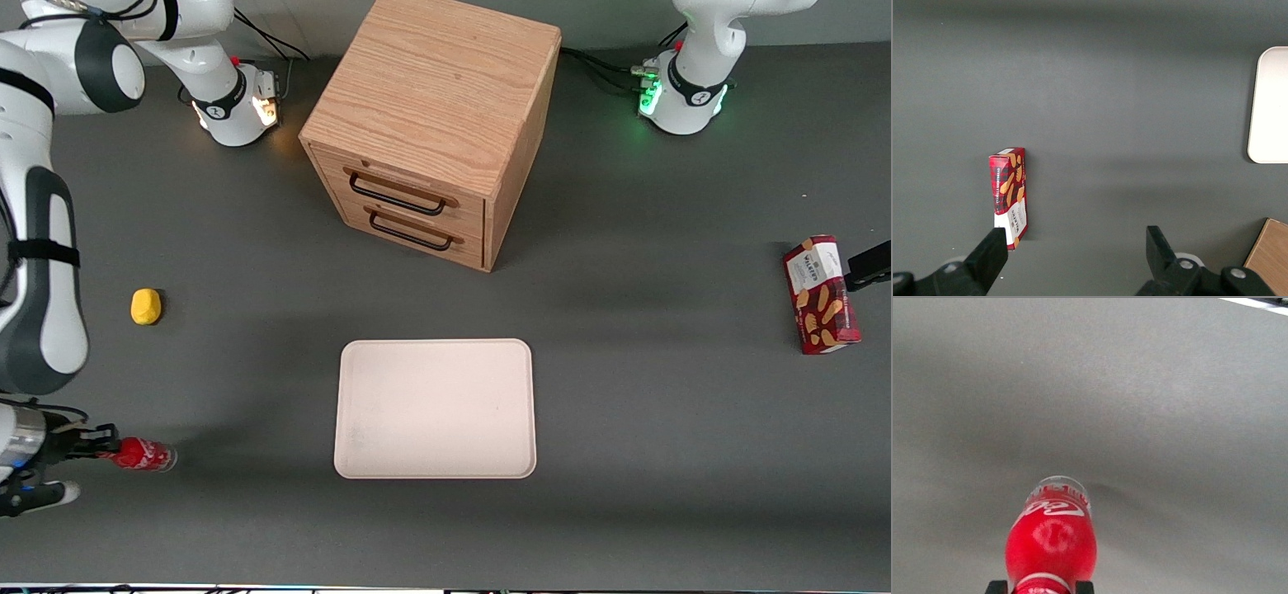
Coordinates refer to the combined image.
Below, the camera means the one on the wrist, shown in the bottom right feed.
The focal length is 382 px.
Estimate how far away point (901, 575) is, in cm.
37.4
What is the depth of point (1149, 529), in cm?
37.1
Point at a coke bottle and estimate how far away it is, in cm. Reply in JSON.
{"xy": [1050, 546], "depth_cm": 18.7}
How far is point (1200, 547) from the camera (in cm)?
37.4
